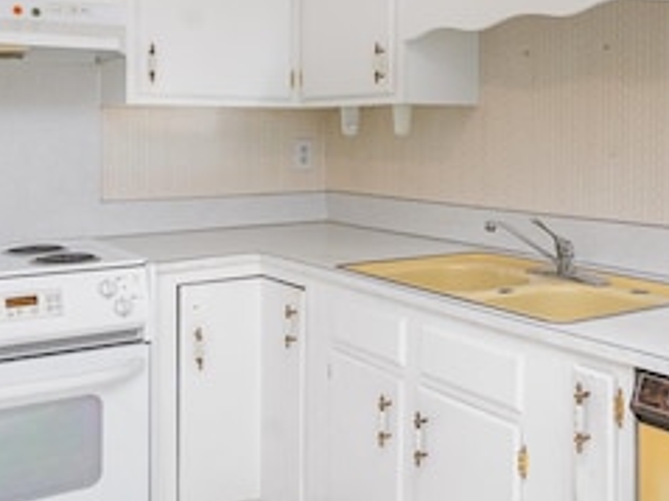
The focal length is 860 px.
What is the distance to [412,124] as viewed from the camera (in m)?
3.16

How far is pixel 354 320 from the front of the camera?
7.70 ft

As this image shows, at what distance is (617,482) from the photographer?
158cm

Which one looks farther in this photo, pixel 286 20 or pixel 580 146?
pixel 286 20

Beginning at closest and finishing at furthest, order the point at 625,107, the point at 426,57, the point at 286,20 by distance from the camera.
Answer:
the point at 625,107 → the point at 426,57 → the point at 286,20

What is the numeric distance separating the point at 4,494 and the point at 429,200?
1.62 metres

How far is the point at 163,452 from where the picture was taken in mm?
2760

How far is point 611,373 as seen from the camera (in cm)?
157

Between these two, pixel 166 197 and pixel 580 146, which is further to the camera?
pixel 166 197

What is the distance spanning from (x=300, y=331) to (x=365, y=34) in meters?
1.01

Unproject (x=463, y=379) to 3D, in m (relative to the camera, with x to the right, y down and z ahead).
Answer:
(0.29, 0.28, 1.94)

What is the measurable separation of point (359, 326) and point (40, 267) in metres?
0.95

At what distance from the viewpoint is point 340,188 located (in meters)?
3.65

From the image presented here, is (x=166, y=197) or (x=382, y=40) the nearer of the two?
(x=382, y=40)

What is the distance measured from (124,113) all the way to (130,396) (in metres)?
1.12

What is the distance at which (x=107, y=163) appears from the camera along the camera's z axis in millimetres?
3228

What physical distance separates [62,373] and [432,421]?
1.12 metres

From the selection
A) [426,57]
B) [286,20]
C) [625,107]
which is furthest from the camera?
[286,20]

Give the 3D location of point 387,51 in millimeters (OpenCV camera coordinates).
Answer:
(178, -651, 2745)

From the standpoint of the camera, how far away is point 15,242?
10.1 ft

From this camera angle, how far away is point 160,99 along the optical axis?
301 centimetres

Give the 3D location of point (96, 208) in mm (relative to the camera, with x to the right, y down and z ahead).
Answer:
(-862, -164, 3216)

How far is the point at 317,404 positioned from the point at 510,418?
86 centimetres
